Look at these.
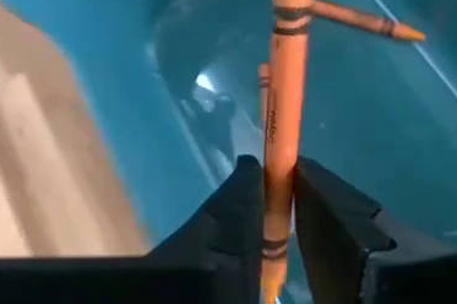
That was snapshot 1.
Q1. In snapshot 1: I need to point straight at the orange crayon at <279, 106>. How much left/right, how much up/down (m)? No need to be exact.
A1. left 0.00, then up 0.02

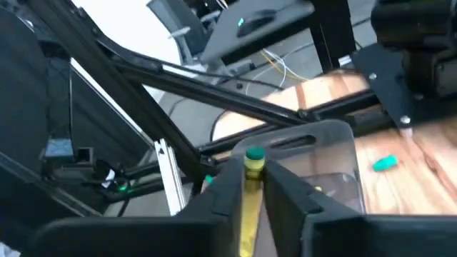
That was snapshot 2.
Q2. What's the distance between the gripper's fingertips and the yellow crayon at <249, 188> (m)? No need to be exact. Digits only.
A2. 0.01

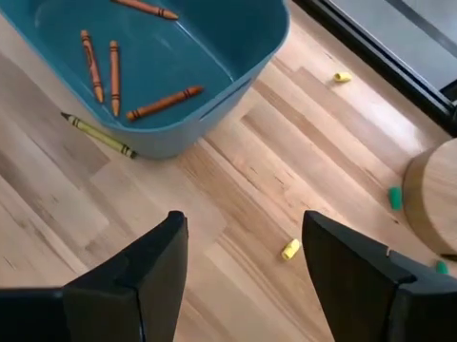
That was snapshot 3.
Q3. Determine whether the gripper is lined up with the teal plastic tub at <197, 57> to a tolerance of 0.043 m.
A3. no

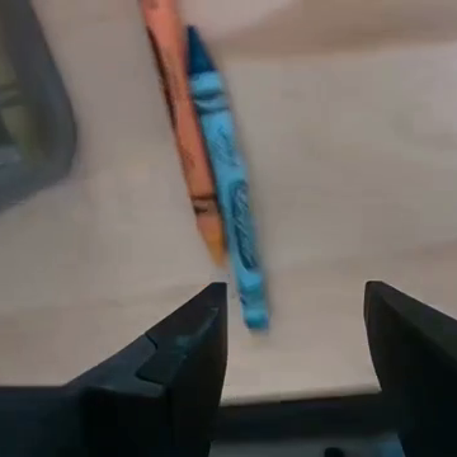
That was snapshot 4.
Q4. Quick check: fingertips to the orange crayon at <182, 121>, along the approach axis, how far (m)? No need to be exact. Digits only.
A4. 0.03

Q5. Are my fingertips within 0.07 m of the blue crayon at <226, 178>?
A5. yes

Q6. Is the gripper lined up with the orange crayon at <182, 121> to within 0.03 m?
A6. no

